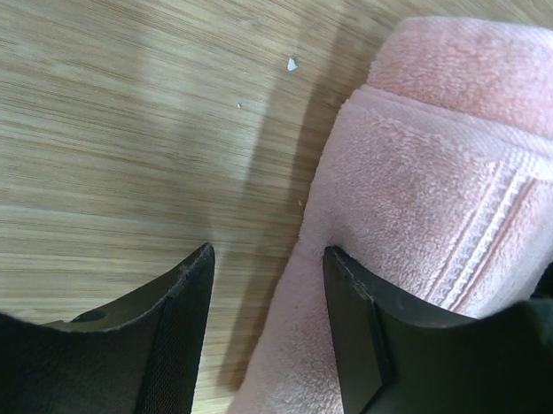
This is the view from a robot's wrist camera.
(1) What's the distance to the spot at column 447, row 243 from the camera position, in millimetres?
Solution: roughly 115 millimetres
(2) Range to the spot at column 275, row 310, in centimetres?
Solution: roughly 17.0 centimetres
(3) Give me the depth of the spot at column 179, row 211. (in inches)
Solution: roughly 5.5 inches
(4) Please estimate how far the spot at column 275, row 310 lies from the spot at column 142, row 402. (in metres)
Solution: roughly 0.104 metres
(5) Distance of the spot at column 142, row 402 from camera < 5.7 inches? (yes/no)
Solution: yes
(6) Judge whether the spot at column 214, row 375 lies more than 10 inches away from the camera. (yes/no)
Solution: no
